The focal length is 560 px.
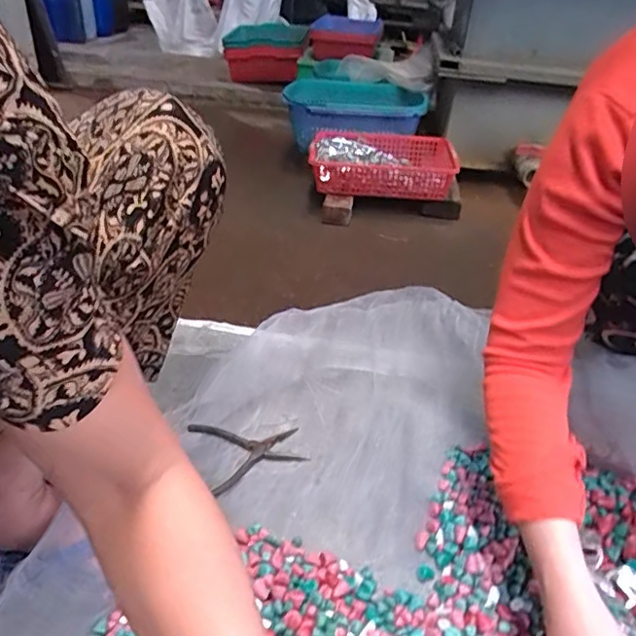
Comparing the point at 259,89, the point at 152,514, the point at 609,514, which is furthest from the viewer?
the point at 259,89

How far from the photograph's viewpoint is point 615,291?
1.560 feet

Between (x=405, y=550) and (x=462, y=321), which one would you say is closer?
(x=405, y=550)

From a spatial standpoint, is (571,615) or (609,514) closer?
(571,615)

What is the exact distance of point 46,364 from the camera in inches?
9.28

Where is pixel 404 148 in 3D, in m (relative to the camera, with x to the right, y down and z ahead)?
(0.249, -0.491, 1.616)

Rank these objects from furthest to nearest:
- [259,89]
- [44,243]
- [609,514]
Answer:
1. [259,89]
2. [609,514]
3. [44,243]

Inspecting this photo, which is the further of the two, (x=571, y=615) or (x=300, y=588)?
(x=300, y=588)

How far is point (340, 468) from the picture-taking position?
644 millimetres

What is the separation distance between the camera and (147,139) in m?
0.368

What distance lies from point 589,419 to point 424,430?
0.607ft

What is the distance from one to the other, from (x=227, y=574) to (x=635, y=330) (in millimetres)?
399

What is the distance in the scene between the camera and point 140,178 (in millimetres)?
369

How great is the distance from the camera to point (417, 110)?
159.8 centimetres

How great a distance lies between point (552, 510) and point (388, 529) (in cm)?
19.5

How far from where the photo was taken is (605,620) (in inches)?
14.97

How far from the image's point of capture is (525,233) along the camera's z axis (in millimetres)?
490

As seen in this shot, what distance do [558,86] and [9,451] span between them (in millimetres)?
1547

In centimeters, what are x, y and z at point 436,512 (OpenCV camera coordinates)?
(12.5, 20.7, 59.2)

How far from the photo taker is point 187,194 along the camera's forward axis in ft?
1.257

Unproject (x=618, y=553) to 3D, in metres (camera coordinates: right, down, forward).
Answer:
(0.275, 0.215, 0.509)

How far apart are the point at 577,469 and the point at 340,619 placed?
9.42 inches

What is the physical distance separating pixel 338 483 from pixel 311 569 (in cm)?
11.4
